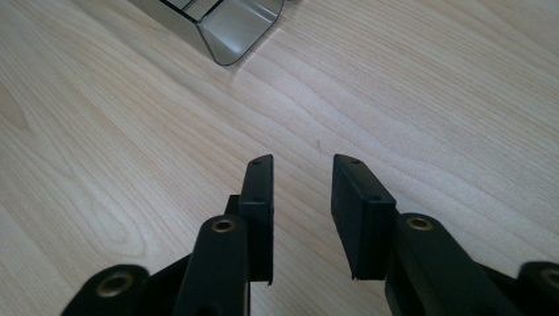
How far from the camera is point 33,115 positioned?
0.606 ft

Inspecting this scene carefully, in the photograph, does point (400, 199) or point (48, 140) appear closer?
point (400, 199)

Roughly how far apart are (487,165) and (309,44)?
0.391ft

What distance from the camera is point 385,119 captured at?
0.157m

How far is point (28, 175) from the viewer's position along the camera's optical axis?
171 mm

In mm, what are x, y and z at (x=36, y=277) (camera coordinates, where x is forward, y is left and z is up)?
(151, 129, -64)

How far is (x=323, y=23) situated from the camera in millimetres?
182

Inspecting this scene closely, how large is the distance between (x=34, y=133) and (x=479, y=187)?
259 millimetres

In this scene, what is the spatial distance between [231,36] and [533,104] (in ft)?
0.542

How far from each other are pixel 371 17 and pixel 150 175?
164 millimetres

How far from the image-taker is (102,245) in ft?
0.500

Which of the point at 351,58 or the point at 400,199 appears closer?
the point at 400,199

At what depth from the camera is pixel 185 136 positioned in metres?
0.167

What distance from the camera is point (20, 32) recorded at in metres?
0.209

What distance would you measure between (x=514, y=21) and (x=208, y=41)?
177mm

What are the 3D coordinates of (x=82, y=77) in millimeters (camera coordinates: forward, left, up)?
(190, 131, 54)

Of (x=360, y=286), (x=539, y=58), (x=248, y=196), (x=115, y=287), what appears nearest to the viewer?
(x=115, y=287)

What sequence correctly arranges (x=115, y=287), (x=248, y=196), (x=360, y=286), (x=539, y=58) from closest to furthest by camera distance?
1. (x=115, y=287)
2. (x=248, y=196)
3. (x=360, y=286)
4. (x=539, y=58)

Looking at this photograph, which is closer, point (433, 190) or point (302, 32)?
point (433, 190)

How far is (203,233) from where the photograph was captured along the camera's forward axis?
67mm

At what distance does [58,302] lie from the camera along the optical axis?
14.6 centimetres

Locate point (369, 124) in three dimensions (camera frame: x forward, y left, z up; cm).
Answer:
(15.7, -5.0, 1.8)

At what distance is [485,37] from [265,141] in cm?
14.2
